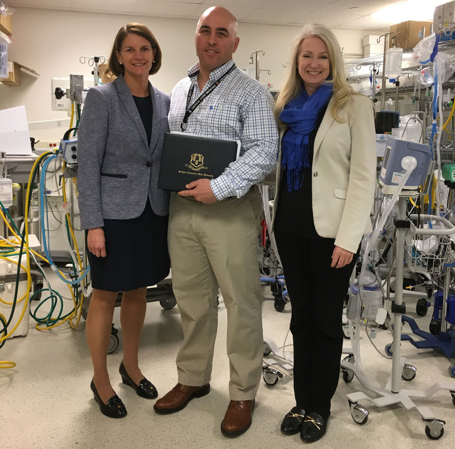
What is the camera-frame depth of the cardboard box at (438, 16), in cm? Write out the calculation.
Opposite edges: (439, 5), (437, 32)
Physical size across the view ≈ 19.9 cm
Size in the image = √((439 - 437)² + (32 - 5)²) = 27 px
Focal length ≈ 460 px
Distance from the camera = focal length · physical size / size in the image = 460 · 19.9 / 27 = 339.0 cm
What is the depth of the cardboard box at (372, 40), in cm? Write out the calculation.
Opposite edges: (362, 40), (380, 38)
Physical size across the view ≈ 25.3 cm
Size in the image = √((380 - 362)² + (40 - 38)²) = 18 px
Distance from the camera = focal length · physical size / size in the image = 460 · 25.3 / 18 = 646.6 cm
